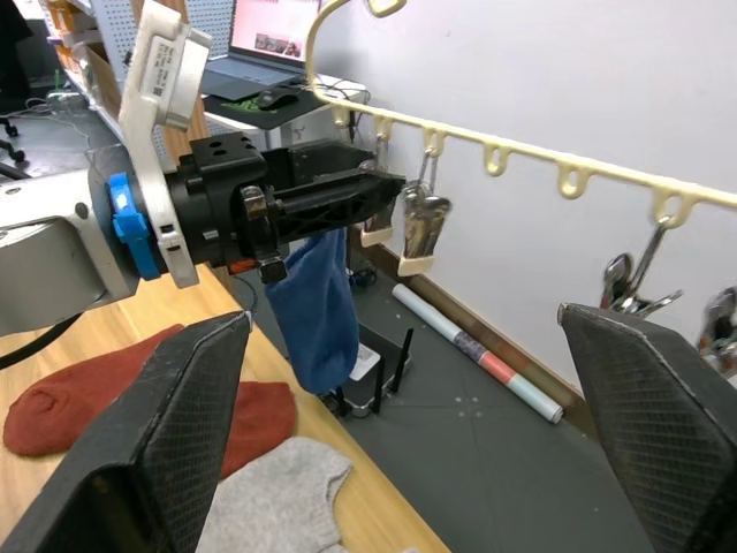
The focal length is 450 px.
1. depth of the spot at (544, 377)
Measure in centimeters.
118.3 cm
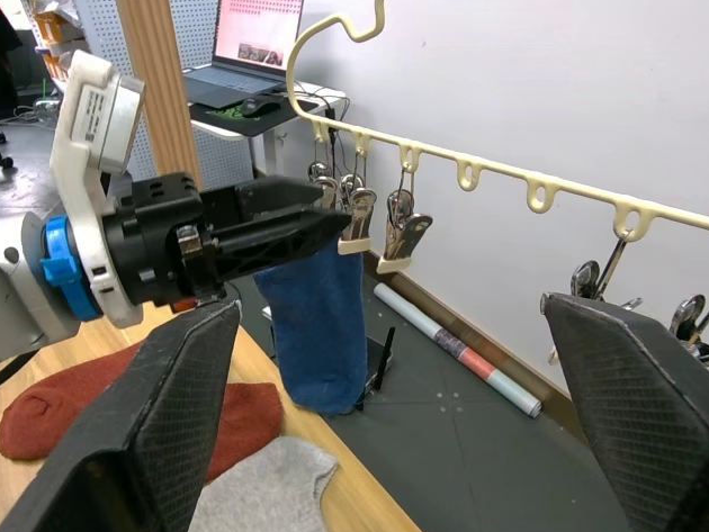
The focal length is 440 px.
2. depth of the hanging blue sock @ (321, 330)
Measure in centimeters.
34.1 cm
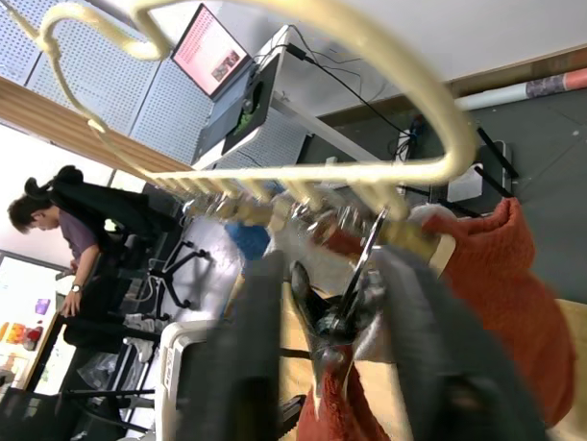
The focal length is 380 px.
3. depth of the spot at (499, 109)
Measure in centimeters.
117.5 cm
